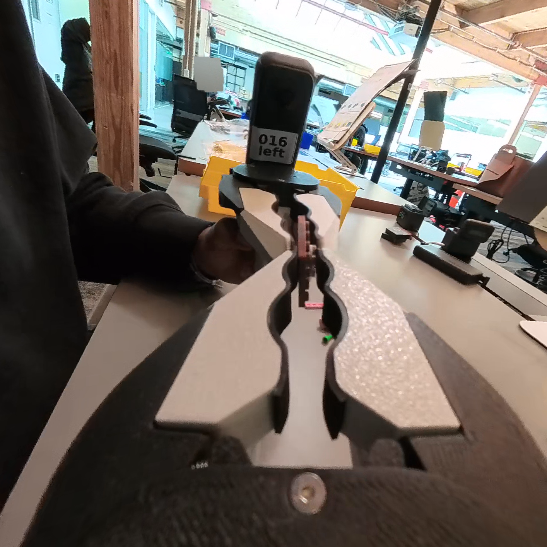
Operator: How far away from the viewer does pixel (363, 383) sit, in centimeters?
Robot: 7.0cm.
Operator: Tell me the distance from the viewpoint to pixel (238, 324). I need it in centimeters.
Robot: 9.1cm.
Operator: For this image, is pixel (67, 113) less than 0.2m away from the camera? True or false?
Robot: False.
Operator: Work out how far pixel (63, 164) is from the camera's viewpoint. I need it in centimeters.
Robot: 31.0cm.
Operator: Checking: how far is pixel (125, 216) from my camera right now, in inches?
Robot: 13.5in.
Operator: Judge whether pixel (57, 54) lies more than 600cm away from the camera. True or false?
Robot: False.
